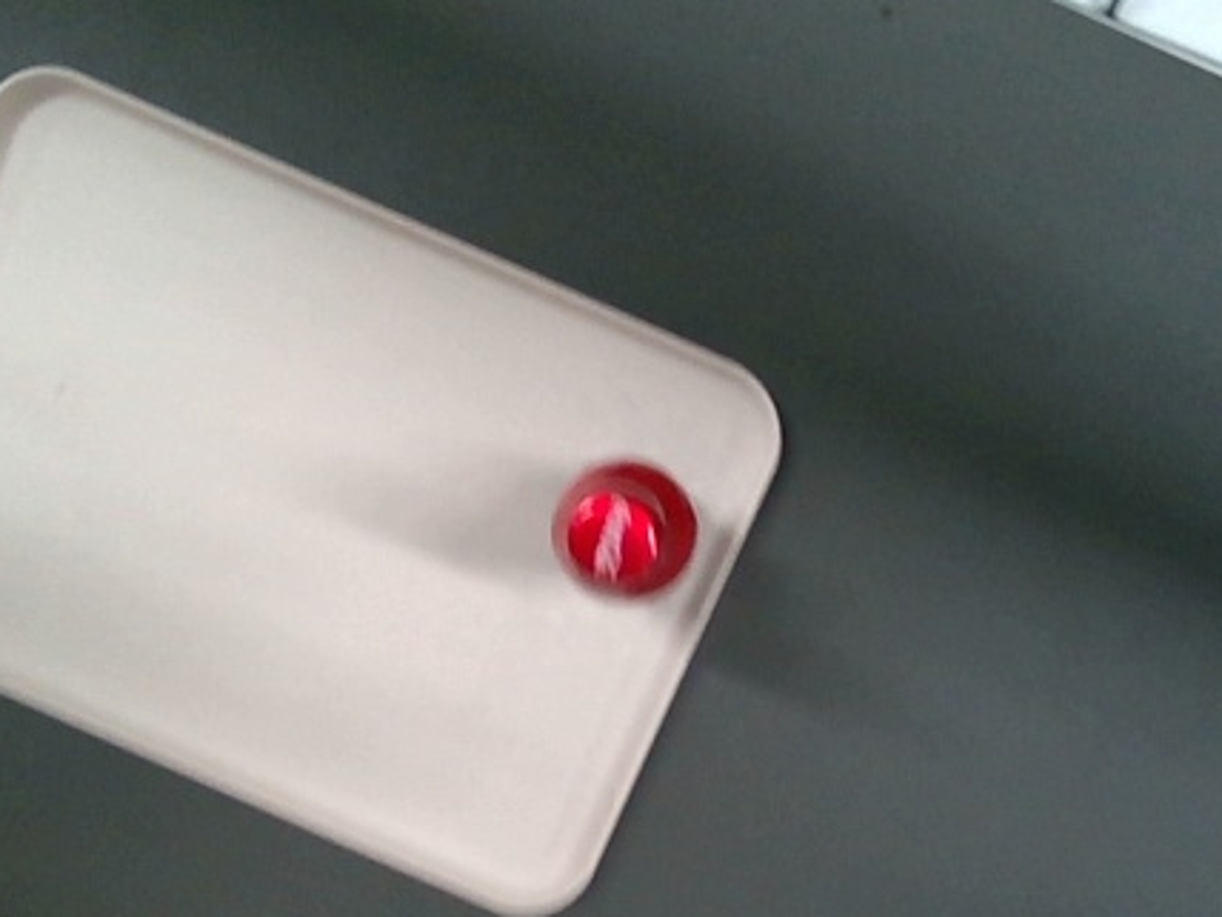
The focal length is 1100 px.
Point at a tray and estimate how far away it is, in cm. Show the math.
Position in the image: (238, 449)
Edges: (169, 766), (410, 220)
Size in pixels = sqrt((410 - 169)^2 + (766 - 220)^2) = 597 px
True size ≈ 27.3 cm
Distance = focal length * true size / size in pixels = 1100 * 27.3 / 597 = 50.3 cm
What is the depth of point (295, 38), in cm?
47.8
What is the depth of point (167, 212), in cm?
48.6
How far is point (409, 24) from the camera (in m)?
0.48
